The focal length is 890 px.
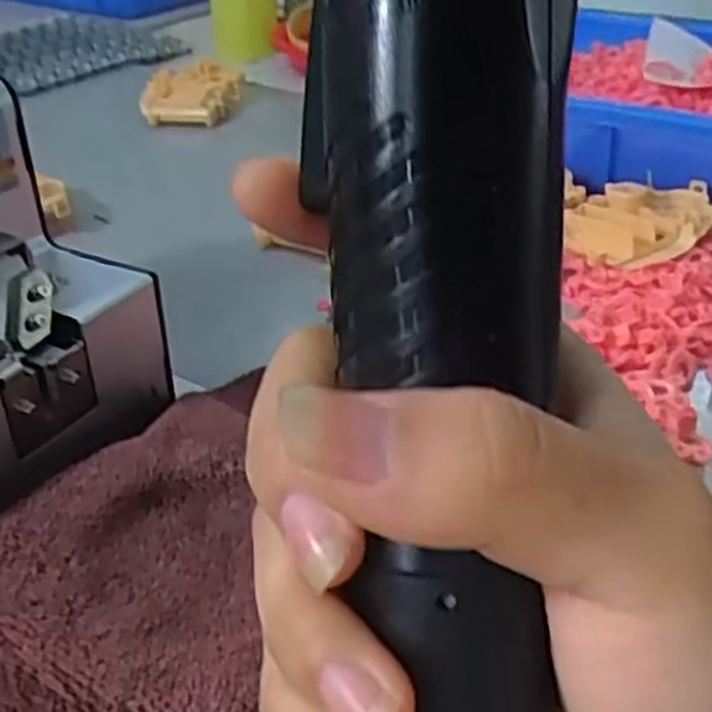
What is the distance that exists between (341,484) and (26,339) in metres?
0.209

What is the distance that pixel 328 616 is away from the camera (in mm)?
126

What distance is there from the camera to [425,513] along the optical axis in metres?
0.112

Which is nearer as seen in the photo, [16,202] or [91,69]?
[16,202]

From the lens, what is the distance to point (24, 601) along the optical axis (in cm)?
23.2

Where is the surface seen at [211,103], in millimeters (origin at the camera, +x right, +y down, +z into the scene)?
(-120, -208, 738)

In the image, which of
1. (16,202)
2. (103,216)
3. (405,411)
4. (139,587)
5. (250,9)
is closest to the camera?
(405,411)

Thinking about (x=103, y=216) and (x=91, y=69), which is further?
(x=91, y=69)

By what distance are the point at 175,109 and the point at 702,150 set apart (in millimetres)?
418

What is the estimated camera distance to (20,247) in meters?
0.300

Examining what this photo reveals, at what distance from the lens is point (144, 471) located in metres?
0.278

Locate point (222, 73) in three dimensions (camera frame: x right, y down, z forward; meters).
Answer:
(-0.117, -0.246, 0.782)

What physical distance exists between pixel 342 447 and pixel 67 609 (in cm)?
14.9

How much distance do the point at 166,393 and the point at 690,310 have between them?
0.250 m

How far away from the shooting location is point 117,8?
115.0cm

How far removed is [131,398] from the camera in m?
0.346

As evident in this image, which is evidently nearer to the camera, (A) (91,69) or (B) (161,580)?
(B) (161,580)

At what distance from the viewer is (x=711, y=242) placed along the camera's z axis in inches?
19.59

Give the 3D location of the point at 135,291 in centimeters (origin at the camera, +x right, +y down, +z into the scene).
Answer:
(-8.1, -2.4, 32.8)

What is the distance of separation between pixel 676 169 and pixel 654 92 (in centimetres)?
10.1

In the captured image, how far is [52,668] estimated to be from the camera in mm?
214

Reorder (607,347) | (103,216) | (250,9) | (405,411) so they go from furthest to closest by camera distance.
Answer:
(250,9) > (103,216) > (607,347) > (405,411)
